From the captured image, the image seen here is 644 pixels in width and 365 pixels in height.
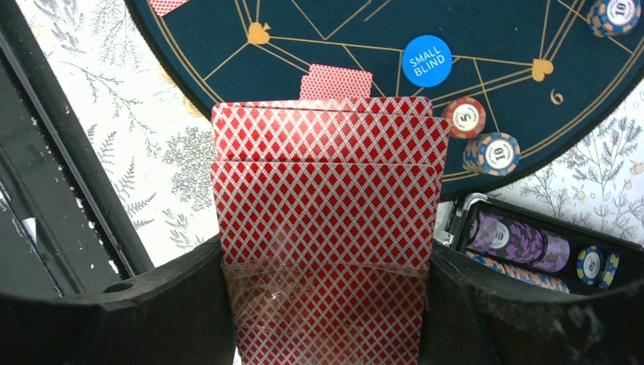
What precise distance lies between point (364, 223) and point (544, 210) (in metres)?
0.346

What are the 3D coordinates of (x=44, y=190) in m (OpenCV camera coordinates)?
(-0.284, 0.004, 0.329)

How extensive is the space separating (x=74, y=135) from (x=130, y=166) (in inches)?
2.46

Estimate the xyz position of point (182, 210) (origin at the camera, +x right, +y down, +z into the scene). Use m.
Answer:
(-0.147, 0.025, 0.339)

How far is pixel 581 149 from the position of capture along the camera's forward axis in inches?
13.81

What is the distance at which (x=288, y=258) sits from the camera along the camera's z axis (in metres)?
0.100

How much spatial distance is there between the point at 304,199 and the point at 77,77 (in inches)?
13.65

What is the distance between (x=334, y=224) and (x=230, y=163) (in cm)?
3.5

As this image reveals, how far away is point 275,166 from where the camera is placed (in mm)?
92

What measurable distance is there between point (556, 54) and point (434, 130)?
1.136ft

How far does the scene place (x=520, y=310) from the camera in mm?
51

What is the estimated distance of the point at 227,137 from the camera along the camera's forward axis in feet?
0.309

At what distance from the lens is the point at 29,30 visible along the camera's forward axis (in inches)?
12.39

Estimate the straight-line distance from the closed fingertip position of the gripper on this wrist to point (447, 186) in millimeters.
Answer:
235

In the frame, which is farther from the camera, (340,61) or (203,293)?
(340,61)

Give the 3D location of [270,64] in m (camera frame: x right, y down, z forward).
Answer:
(-0.054, -0.120, 0.323)

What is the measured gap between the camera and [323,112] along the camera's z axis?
0.090 metres

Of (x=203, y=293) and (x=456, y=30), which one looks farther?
(x=456, y=30)

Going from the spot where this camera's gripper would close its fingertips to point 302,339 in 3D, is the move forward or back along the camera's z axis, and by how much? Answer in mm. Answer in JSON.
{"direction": "back", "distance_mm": 41}

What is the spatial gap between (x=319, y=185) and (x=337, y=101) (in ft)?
0.078

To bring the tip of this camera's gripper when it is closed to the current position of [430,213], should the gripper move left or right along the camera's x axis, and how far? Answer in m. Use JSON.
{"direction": "right", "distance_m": 0.031}

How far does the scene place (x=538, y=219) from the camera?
12.86 inches

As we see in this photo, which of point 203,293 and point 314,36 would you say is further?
point 314,36

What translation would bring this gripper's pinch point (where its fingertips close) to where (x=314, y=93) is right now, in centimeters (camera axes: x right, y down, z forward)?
(-1.0, -11.0, 17.8)

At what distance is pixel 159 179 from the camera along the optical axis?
0.334 meters
